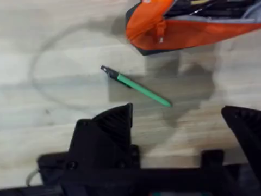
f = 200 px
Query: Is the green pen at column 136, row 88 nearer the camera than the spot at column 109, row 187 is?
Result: Nope
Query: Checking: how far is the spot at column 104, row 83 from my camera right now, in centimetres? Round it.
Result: 36
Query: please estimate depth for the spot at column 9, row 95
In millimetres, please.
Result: 362
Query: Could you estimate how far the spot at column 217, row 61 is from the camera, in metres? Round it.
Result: 0.36
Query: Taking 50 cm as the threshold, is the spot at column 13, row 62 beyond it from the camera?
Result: Nope
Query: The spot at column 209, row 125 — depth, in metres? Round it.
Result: 0.39
